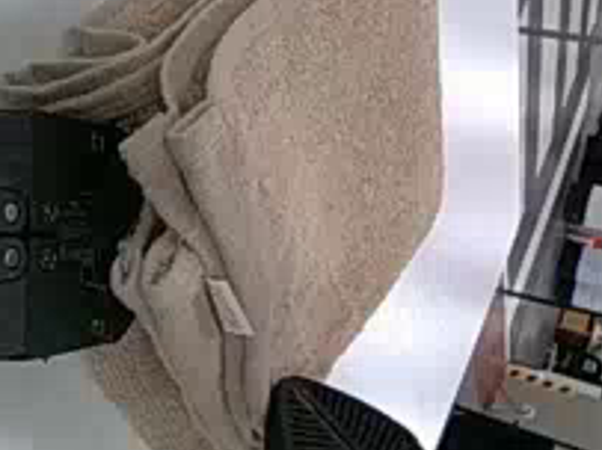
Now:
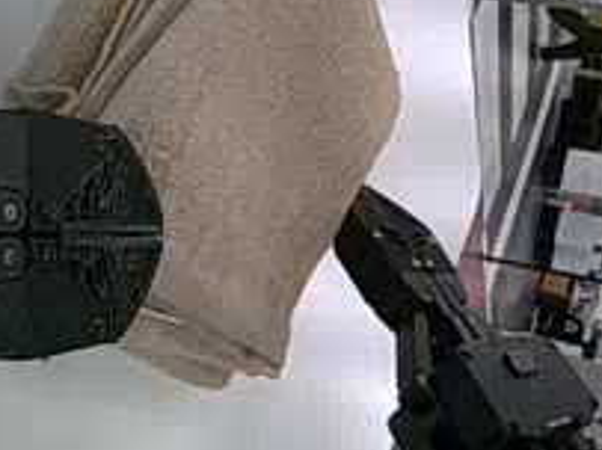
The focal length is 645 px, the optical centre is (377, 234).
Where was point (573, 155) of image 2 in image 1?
[597, 192]
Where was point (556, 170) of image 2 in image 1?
[579, 206]
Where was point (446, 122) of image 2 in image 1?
[491, 153]
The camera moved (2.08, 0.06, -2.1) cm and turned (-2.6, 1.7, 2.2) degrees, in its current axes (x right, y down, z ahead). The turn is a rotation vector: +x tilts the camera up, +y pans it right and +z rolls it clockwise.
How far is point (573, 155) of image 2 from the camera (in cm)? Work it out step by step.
Match in image 1: (597, 192)
Lens distortion: small
Without the rotation = (597, 192) rotated by (2.6, -1.7, -2.2) degrees = (574, 155)
Disparity in x = 574 − 573 = 1 px, too small to triangulate
Depth by eye ≈ 868.5 cm
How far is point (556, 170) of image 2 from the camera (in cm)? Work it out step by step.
Match in image 1: (579, 206)
Lens distortion: small
Without the rotation = (579, 206) rotated by (2.6, -1.7, -2.2) degrees = (557, 170)
Disparity in x = 557 − 556 = 1 px, too small to triangulate
Depth by eye ≈ 888.1 cm
